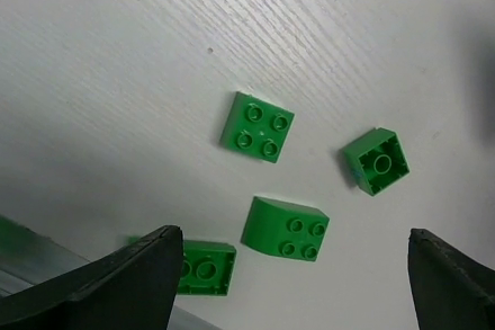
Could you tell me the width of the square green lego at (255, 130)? Approx. 3.4 cm
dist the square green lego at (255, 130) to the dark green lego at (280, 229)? Approx. 6.4 cm
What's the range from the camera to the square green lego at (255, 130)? Approx. 25.0 cm
